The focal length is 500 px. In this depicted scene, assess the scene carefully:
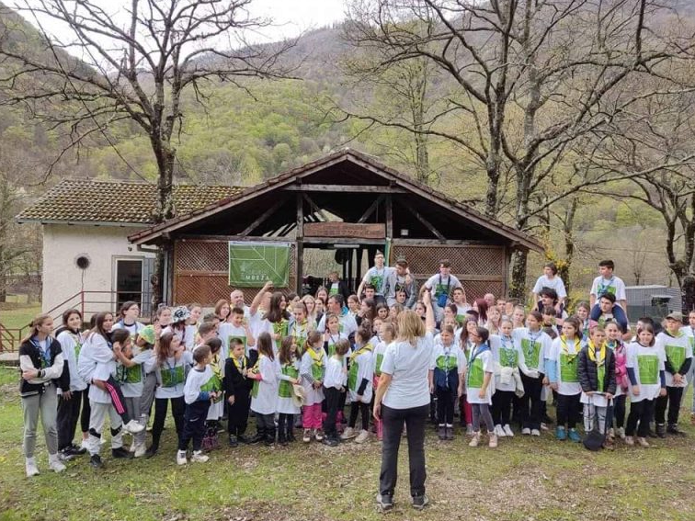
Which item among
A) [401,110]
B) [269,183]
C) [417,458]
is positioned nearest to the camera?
[417,458]

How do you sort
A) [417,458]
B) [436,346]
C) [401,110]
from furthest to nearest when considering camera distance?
[401,110], [436,346], [417,458]

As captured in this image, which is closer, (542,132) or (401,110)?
(542,132)

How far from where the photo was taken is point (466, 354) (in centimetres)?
666

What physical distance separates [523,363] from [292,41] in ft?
37.8

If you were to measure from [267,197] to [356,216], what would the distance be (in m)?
5.63

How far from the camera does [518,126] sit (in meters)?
22.2

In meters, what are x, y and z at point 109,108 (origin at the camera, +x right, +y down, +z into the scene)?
(-6.16, -3.94, 13.05)

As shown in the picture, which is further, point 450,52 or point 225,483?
point 450,52

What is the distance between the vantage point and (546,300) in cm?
758

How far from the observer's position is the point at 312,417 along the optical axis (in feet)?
21.0

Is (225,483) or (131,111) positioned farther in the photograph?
(131,111)

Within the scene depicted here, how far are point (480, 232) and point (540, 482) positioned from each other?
673 centimetres

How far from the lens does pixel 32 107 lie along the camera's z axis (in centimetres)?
1261

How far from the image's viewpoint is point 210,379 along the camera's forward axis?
568 cm

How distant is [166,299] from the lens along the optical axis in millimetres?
10846

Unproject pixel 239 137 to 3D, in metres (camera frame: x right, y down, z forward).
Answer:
(-8.86, -10.10, 41.25)

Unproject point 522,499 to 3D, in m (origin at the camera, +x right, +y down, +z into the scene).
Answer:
(1.71, 2.34, 4.93)

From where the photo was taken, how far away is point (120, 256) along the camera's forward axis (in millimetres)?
16374

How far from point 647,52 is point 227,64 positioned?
1095 cm

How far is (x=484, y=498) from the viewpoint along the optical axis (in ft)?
16.1

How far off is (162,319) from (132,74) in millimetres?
9600

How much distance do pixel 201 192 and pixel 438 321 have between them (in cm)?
1286
